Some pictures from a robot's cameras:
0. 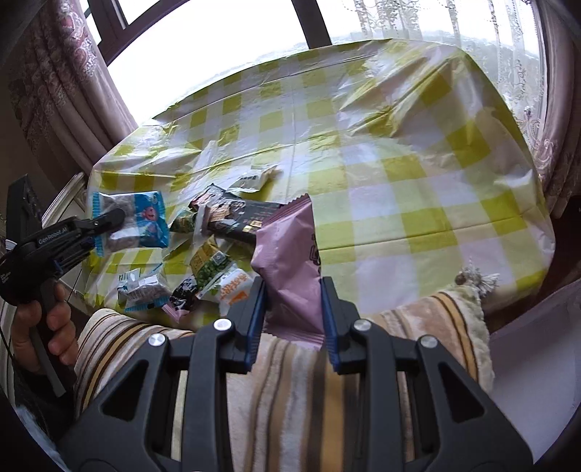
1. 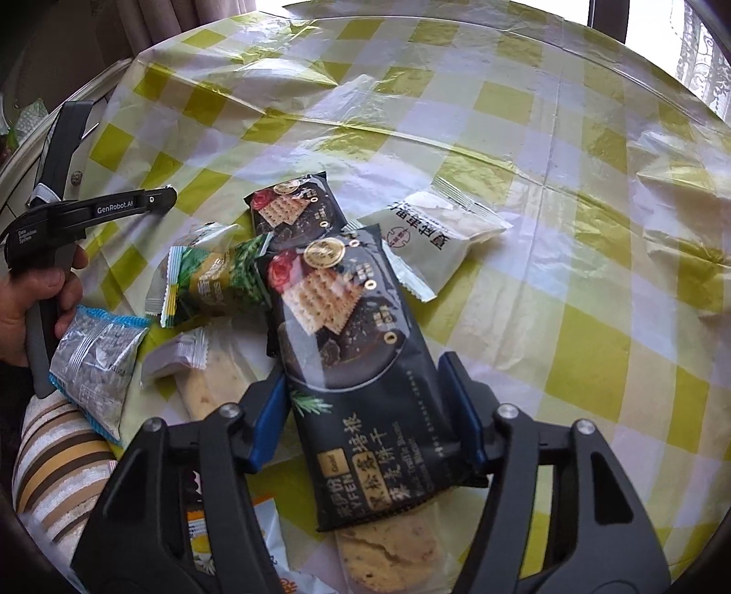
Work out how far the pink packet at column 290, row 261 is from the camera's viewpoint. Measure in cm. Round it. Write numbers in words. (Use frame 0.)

Eleven centimetres.

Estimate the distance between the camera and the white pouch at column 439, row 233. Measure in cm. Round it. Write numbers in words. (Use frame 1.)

Fourteen centimetres.

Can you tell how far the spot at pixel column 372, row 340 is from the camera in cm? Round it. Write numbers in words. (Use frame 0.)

Seven centimetres.

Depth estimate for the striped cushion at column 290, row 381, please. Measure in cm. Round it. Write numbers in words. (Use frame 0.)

Twelve centimetres.

